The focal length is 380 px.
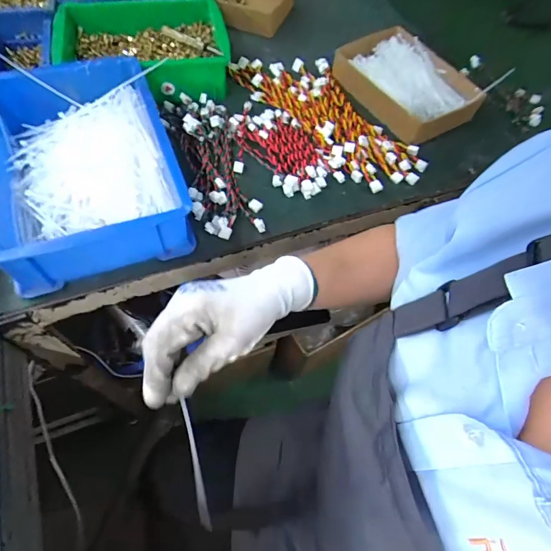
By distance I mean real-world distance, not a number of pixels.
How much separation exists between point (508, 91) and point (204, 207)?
689 mm

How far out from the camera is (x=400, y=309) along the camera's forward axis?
0.306 m

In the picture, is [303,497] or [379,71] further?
[379,71]

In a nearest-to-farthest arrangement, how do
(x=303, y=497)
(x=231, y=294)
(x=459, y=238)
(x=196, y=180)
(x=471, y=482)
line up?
(x=471, y=482) < (x=459, y=238) < (x=231, y=294) < (x=303, y=497) < (x=196, y=180)

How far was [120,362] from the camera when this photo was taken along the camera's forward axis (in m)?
0.706

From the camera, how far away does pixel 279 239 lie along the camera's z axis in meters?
0.483

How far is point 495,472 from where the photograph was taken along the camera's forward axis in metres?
0.201

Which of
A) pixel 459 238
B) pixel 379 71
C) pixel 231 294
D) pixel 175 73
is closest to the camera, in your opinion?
pixel 459 238

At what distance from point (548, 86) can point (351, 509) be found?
902 millimetres

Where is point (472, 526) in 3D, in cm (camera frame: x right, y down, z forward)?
(10.3, 13.2, 19.9)

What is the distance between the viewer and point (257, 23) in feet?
2.293

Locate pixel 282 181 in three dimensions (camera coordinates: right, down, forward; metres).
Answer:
(0.010, -0.126, 0.514)

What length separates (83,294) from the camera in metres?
0.427

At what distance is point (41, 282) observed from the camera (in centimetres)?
41.0

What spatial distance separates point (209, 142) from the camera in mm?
549

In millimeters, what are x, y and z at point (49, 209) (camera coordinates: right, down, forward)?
(-267, -78, 449)

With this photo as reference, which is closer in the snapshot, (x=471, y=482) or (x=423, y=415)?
(x=471, y=482)

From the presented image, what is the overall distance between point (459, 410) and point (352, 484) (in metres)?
0.096

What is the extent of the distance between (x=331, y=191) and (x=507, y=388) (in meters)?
0.385

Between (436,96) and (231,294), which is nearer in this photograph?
(231,294)

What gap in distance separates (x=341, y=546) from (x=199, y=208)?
0.367 meters

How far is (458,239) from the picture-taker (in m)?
0.267

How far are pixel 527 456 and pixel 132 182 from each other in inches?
18.24
